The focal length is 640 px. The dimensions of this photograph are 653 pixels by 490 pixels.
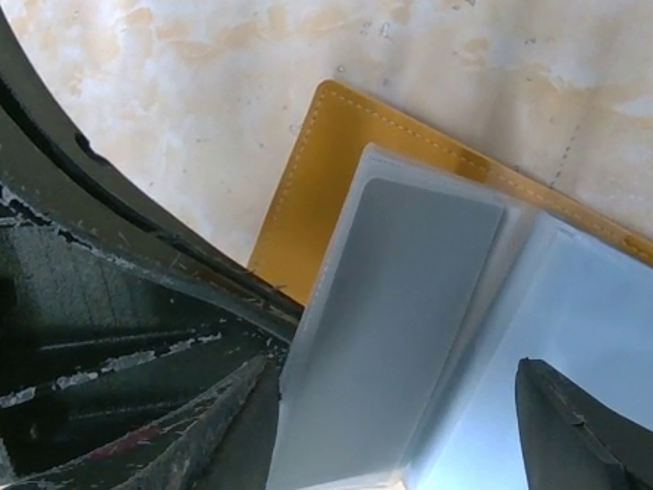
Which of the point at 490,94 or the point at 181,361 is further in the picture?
the point at 490,94

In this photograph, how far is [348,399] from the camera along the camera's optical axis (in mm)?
162

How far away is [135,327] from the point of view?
0.489 ft

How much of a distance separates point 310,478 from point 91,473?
3.54 inches

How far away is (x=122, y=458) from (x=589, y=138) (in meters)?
0.14

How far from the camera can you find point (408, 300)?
6.30 inches

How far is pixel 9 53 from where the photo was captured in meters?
0.14

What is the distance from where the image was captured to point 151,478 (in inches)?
3.19

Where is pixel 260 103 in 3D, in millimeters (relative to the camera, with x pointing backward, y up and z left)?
(-228, 49, 22)

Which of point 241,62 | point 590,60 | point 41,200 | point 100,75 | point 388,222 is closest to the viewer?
point 41,200

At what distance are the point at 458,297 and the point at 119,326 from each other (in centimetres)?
8.5

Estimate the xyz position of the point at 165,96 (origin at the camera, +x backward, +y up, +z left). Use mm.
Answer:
(-252, 55, 59)

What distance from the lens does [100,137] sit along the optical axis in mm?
273

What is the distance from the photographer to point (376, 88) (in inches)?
7.97

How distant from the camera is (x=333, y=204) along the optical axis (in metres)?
0.21

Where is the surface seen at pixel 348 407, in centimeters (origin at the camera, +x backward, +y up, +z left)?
(-16.3, -4.2, -0.6)

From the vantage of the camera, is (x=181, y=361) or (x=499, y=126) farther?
(x=499, y=126)

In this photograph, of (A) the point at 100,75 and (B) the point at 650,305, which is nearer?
(B) the point at 650,305

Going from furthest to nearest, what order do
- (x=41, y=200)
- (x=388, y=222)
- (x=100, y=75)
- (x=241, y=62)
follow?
1. (x=100, y=75)
2. (x=241, y=62)
3. (x=388, y=222)
4. (x=41, y=200)

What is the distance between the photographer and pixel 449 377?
183mm

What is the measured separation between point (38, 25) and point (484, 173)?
0.21 m

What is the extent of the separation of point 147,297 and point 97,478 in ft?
0.22

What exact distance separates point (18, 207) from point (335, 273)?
0.06 m
